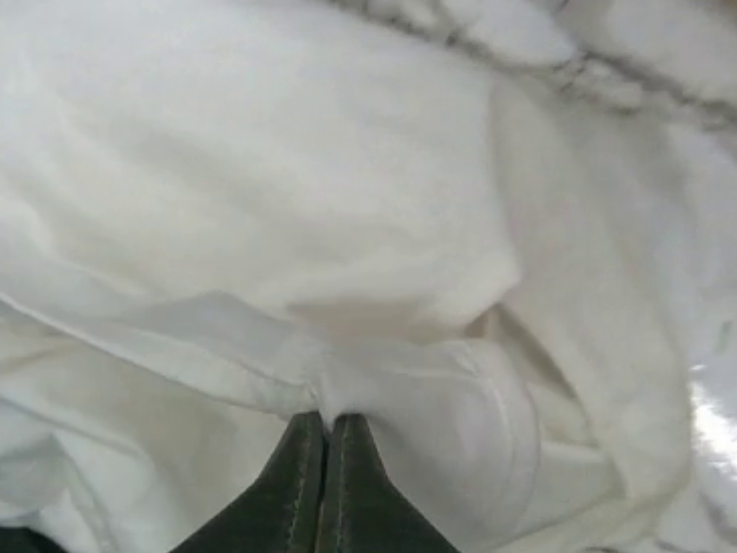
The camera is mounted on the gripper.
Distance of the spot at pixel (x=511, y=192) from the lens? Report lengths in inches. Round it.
9
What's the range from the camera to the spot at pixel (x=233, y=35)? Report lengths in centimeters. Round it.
26
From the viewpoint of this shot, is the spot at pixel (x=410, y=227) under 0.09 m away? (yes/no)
No.
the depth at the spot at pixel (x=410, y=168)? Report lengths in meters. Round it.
0.24
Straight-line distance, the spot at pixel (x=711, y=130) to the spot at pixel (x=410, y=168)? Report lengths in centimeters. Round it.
14
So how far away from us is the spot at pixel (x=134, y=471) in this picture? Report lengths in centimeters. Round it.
27
